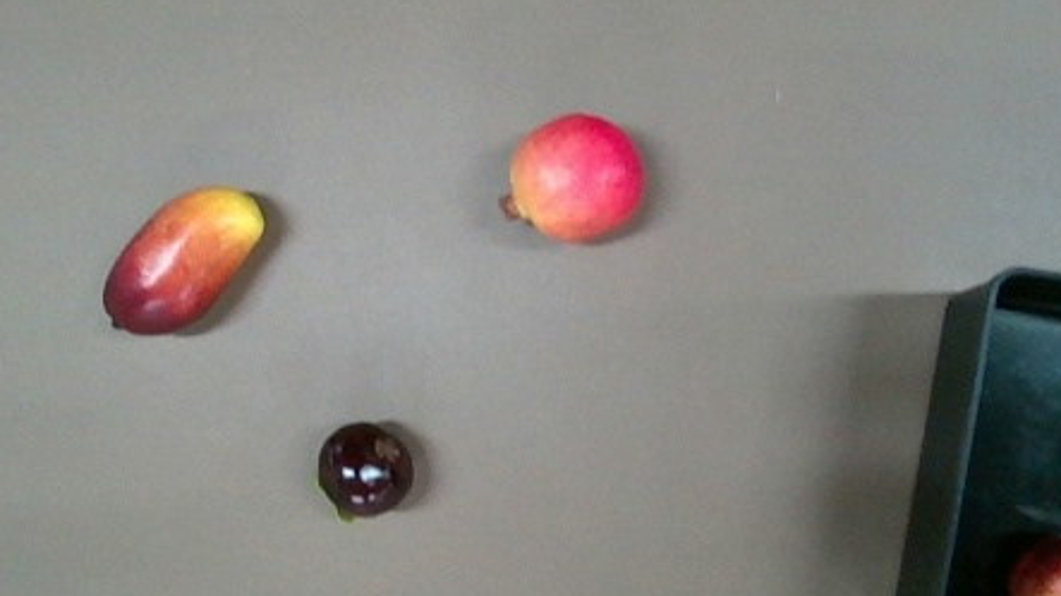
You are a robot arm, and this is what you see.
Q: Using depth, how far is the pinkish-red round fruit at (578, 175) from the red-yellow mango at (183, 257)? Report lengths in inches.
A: 10.0in.
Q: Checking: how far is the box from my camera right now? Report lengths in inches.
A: 20.1in.
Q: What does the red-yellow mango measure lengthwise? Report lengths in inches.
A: 4.7in.
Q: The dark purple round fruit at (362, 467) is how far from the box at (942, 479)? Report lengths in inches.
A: 13.2in.
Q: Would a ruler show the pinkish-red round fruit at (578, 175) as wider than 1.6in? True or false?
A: True.
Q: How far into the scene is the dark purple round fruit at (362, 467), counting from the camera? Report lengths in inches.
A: 22.5in.
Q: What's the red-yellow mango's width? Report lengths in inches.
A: 2.5in.
